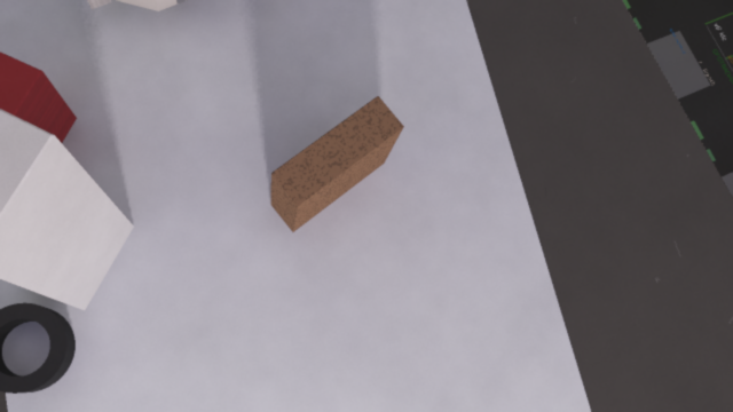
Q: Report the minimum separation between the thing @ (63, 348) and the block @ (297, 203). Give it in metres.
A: 0.140
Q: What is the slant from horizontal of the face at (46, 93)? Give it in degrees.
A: 90
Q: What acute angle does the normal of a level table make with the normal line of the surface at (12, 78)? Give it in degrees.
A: 0
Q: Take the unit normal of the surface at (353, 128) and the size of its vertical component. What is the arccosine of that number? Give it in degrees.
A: 0
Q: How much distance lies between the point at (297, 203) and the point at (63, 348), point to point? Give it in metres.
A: 0.158
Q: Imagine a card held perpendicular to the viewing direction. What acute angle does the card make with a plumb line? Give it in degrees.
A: 74
